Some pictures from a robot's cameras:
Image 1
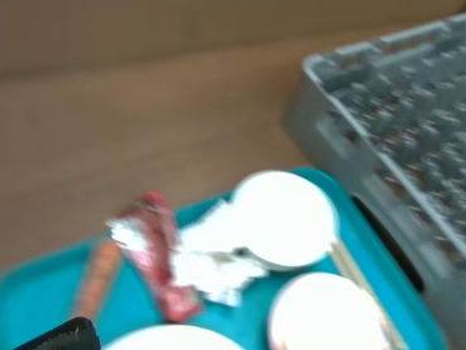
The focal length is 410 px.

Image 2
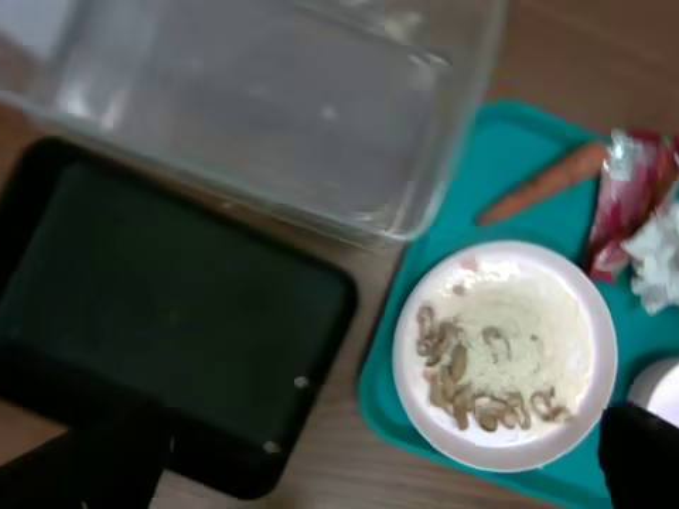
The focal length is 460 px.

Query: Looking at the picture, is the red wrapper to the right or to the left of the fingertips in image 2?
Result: right
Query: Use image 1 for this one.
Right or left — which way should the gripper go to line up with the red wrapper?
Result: left
